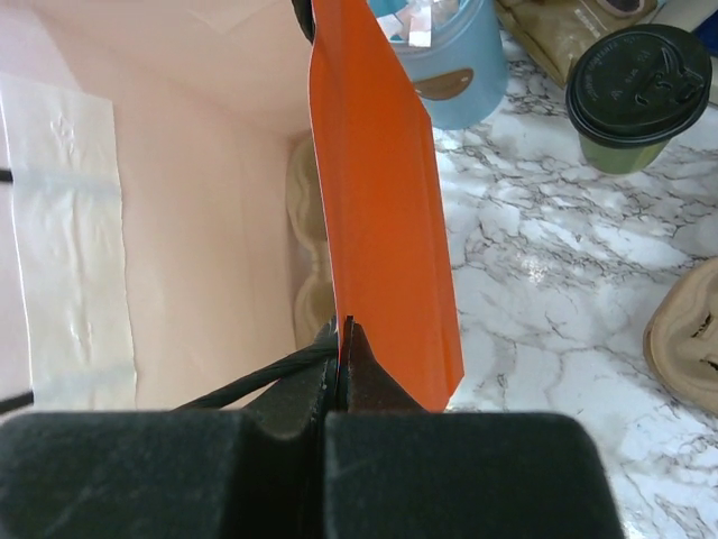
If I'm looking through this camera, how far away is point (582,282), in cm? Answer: 40.3 cm
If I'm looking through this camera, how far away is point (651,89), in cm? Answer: 29.9 cm
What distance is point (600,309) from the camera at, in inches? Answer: 15.5 in
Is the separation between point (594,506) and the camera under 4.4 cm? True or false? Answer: true
